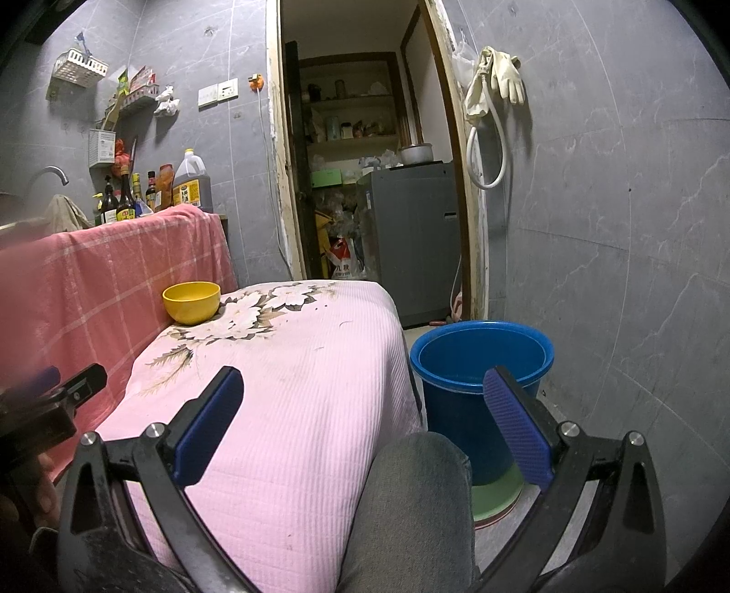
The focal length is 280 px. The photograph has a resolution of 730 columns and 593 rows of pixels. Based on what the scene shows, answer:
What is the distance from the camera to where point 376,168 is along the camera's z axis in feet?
7.10

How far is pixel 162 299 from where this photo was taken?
511 millimetres

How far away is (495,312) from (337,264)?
1.13 meters

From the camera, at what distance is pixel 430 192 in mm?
1325

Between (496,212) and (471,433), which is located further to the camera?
(496,212)

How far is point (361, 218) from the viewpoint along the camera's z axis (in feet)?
5.65

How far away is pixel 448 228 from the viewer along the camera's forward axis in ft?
4.52

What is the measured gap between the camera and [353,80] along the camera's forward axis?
1897 mm

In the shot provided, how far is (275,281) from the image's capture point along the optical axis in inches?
39.62

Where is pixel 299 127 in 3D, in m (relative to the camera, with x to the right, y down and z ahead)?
(-0.401, -1.075, 1.612)

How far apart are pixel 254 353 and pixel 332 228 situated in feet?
5.32

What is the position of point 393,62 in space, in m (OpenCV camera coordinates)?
(0.289, -1.932, 1.788)

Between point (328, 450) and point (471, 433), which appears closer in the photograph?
point (328, 450)

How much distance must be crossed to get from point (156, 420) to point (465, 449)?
0.48 m

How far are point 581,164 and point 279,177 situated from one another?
965mm

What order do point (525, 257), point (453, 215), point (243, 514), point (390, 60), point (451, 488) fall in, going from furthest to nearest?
1. point (390, 60)
2. point (453, 215)
3. point (525, 257)
4. point (451, 488)
5. point (243, 514)

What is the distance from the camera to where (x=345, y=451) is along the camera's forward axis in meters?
0.22
